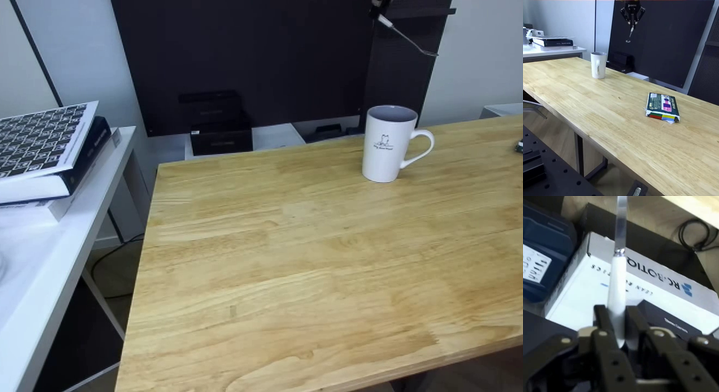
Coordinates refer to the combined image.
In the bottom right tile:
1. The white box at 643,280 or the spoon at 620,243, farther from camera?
the white box
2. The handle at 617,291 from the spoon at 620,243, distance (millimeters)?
Around 29 mm.
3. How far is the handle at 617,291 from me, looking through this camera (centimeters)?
That's 16.2 cm.
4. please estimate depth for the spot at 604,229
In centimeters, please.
I'd say 93.4 cm.
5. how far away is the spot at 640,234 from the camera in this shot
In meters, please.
I'd estimate 1.088 m.
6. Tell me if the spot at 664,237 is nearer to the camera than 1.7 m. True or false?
true
